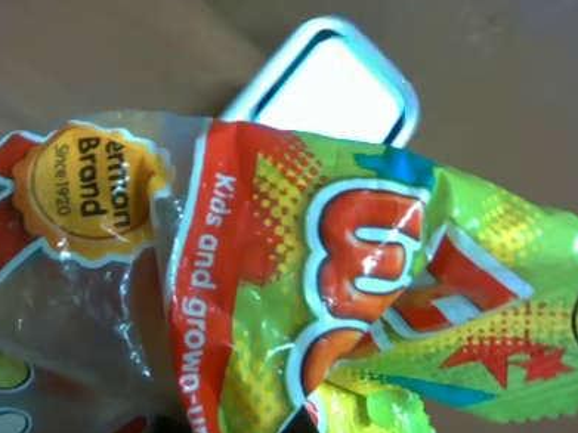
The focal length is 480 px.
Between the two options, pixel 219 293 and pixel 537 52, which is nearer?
pixel 219 293

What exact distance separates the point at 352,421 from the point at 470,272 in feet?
0.110

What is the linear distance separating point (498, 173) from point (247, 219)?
0.371 meters

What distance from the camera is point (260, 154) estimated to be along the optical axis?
6.7 centimetres

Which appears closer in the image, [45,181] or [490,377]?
[45,181]

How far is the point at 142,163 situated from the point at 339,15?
29.7cm

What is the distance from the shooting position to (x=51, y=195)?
60 mm

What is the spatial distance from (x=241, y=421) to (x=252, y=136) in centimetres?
3.8

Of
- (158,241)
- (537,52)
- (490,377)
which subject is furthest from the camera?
(537,52)

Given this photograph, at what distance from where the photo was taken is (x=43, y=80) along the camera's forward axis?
0.244 m

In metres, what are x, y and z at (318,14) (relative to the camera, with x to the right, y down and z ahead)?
(0.019, -0.138, 0.327)

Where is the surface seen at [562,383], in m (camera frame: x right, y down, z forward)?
(0.045, 0.027, 0.085)

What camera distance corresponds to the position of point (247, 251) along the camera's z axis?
6.2 cm

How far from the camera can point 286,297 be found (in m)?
0.063

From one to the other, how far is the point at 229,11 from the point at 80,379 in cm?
32.9

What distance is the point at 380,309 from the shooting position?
0.221 feet

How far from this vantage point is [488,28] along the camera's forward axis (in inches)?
12.18

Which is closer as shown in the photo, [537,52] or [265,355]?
[265,355]

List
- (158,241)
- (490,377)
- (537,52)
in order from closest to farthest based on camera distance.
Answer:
1. (158,241)
2. (490,377)
3. (537,52)

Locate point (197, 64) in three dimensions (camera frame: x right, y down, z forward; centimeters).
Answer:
(-6.1, -10.1, 31.0)

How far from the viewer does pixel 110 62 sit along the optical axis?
0.892 ft

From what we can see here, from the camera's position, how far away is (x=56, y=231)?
0.059 metres
